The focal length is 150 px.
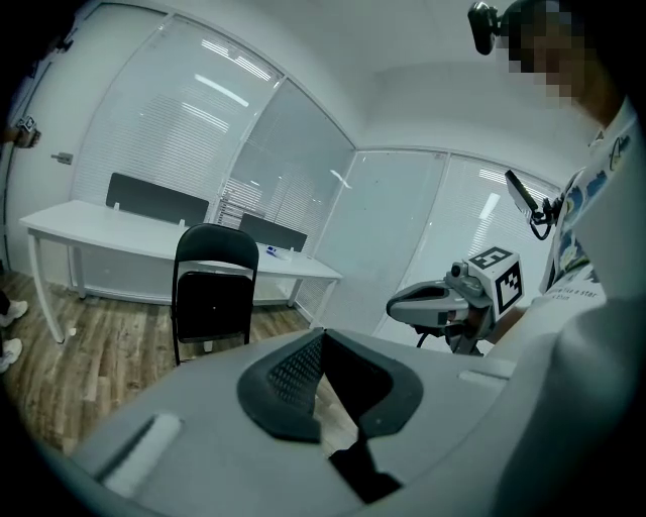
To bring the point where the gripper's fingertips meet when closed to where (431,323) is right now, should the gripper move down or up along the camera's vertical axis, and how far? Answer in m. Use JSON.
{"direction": "down", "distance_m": 0.034}

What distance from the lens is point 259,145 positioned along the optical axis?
1.080m

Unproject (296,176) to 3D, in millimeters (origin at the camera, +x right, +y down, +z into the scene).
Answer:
(-249, -804, 1420)

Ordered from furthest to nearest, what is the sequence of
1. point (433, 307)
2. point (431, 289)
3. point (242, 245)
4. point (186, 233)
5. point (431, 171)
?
point (431, 171), point (242, 245), point (186, 233), point (431, 289), point (433, 307)

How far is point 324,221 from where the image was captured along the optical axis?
1.928 metres

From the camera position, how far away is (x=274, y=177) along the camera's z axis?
128.3cm

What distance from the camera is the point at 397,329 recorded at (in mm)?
1196

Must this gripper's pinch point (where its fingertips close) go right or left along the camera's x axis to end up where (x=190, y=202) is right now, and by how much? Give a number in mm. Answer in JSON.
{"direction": "left", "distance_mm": 974}

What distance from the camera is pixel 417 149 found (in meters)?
1.274

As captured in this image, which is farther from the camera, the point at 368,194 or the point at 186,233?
the point at 368,194

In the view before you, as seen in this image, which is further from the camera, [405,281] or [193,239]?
[405,281]

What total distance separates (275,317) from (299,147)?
1842 millimetres

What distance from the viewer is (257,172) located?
1.172m

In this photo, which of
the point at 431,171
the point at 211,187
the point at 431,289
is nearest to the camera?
the point at 431,289

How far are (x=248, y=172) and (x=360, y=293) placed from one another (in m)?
1.539

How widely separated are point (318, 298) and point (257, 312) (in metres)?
0.742

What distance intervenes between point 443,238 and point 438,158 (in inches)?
33.36

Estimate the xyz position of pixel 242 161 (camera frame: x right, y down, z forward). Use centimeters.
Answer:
(-64.2, -78.1, 105.1)

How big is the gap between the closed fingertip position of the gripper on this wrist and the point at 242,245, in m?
0.792

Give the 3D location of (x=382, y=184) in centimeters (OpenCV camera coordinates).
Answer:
(67.3, -79.1, 152.0)

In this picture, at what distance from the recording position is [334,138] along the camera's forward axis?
1.506 m

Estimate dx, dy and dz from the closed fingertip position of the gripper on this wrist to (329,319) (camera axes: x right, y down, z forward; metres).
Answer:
(0.092, 0.689, 1.578)

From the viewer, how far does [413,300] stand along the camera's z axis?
0.608 ft

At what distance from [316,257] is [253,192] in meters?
1.096

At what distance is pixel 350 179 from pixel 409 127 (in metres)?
0.986

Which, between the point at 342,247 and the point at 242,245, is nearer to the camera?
the point at 242,245

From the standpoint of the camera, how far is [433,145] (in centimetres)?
115.8
